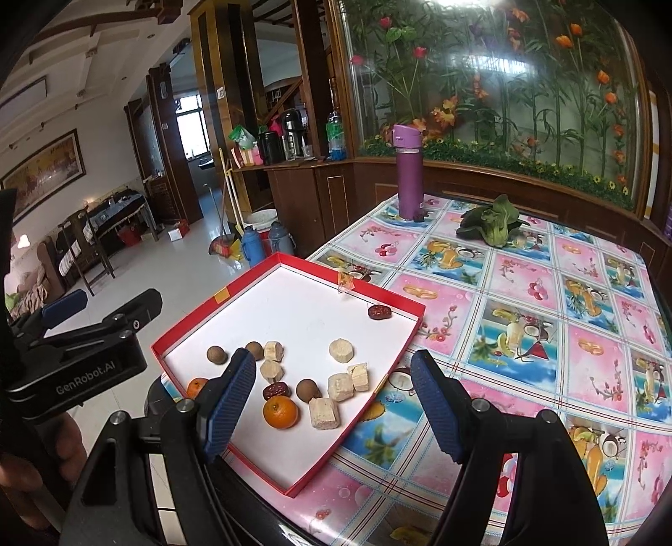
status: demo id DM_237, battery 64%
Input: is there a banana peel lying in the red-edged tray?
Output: no, there isn't one
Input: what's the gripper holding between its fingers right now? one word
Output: nothing
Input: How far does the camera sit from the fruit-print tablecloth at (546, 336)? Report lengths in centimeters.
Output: Approx. 25.3cm
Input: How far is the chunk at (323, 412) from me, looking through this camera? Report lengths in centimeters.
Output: Approx. 21.0cm
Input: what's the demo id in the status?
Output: the demo id is DM_237.
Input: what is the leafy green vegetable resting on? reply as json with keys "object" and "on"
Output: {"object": "leafy green vegetable", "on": "tablecloth"}
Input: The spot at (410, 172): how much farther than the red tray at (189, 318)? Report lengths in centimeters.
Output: Approx. 19.1cm
